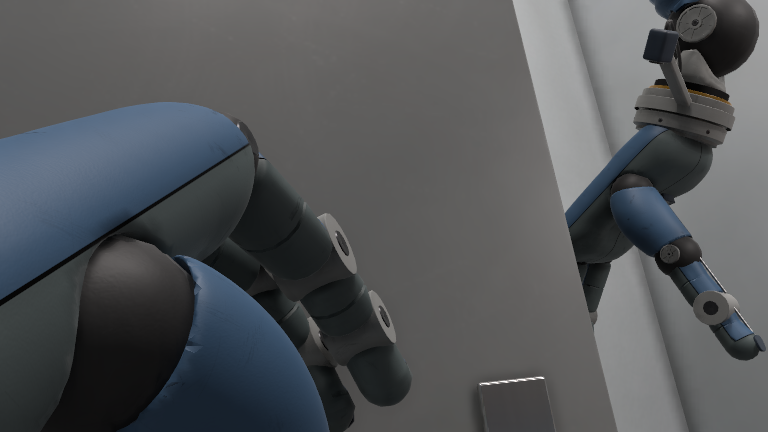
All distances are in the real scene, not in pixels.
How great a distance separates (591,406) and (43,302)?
347 mm

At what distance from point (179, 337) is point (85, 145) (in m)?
0.042

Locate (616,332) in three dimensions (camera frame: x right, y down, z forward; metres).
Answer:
(0.355, 0.178, 0.994)

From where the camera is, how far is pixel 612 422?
0.379m

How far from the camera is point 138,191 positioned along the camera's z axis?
0.416 feet

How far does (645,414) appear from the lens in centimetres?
96.3

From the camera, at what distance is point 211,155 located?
16.2 centimetres

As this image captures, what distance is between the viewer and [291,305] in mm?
279

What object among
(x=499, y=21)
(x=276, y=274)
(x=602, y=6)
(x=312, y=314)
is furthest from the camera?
(x=602, y=6)

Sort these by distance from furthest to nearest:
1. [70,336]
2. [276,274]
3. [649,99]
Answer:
[649,99]
[276,274]
[70,336]

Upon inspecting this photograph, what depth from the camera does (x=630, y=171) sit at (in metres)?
0.614

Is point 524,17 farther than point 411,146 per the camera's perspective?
Yes

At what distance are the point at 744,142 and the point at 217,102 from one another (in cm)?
89.6

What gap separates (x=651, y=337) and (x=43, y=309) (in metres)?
1.085

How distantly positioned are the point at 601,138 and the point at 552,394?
90.0 centimetres

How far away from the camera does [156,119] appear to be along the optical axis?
154mm

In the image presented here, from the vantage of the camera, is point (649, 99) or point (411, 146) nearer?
point (411, 146)

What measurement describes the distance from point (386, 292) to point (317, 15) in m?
0.198

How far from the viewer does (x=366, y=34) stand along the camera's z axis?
44.6 cm

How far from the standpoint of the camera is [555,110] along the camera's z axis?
3.688 feet

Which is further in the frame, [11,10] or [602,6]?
[602,6]

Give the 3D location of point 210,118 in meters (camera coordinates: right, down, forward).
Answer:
(-0.047, -0.026, 0.177)

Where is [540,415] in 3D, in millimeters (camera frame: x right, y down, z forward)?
(88, 112, 366)
